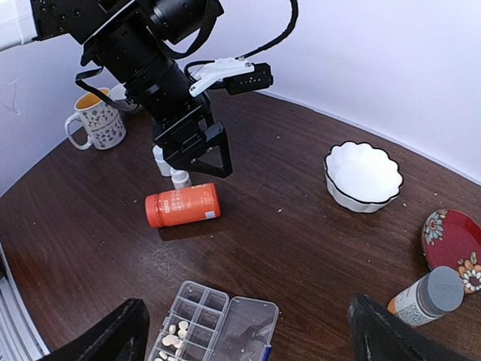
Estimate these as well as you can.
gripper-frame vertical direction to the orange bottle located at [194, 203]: down
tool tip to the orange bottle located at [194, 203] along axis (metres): 0.252
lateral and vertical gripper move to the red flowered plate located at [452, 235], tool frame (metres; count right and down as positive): (0.351, 0.131)
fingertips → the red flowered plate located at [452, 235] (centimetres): 42.4
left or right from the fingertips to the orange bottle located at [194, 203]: left
